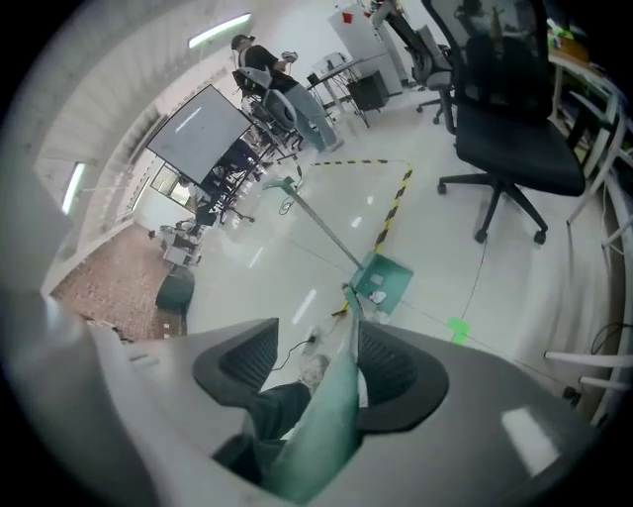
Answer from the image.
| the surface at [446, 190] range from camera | 69 cm |
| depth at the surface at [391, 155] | 109 cm |
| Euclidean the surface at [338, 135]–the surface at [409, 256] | 196 cm |
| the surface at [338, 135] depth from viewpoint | 177 cm |
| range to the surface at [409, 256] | 72 cm |
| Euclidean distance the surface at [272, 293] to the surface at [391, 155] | 154 cm |
